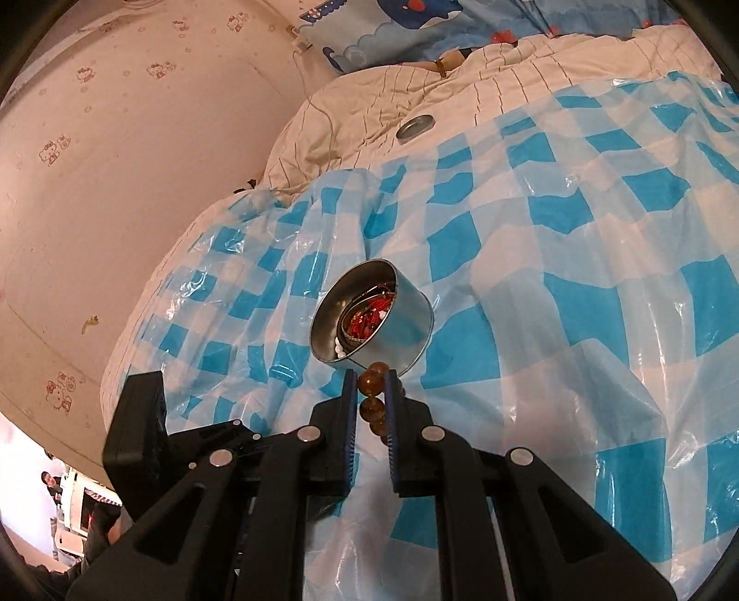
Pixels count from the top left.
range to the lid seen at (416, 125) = 0.557 m
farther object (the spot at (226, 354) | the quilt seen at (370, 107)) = The quilt seen at (370, 107)
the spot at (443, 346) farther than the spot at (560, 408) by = 0.081 m
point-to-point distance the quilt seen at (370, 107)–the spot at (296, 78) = 0.497 m
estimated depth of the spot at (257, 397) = 0.304 m
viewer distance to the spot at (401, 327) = 0.203 m
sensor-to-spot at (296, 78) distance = 0.877 m
